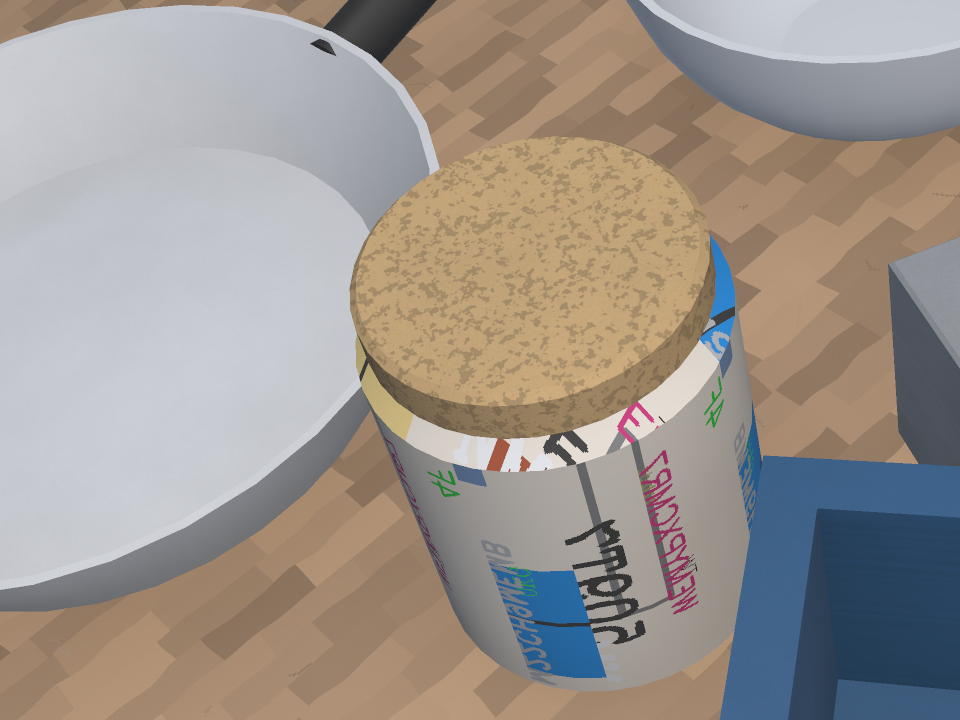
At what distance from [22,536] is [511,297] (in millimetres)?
208

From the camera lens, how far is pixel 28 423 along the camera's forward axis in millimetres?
552

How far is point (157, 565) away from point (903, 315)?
0.208 m

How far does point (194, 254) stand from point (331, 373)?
0.260 ft

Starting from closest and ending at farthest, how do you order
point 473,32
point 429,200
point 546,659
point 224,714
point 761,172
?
point 429,200 < point 546,659 < point 224,714 < point 761,172 < point 473,32

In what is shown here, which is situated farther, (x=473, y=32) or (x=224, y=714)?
(x=473, y=32)

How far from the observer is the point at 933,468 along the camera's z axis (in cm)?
38.4

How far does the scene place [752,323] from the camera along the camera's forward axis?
0.521 m

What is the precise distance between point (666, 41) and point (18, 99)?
0.776 feet

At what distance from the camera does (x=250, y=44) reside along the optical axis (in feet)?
1.969

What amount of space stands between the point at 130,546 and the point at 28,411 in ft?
0.379

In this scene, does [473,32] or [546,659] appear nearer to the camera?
[546,659]

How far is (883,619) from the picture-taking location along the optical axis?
41.1 centimetres

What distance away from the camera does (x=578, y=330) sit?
373 millimetres

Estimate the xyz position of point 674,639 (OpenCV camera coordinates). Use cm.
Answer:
(4.7, 6.8, 43.3)

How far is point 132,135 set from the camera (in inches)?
24.64

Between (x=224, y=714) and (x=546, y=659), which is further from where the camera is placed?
(x=224, y=714)

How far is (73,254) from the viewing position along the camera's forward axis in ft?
1.967

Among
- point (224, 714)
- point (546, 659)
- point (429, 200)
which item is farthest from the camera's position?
point (224, 714)

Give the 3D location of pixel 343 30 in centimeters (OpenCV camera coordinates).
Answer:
(-4.5, -10.8, 58.0)

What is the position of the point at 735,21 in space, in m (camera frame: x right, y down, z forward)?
(0.086, -0.113, 0.595)

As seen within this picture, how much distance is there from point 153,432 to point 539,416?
203 millimetres

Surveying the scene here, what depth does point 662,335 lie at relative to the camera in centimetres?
36.9
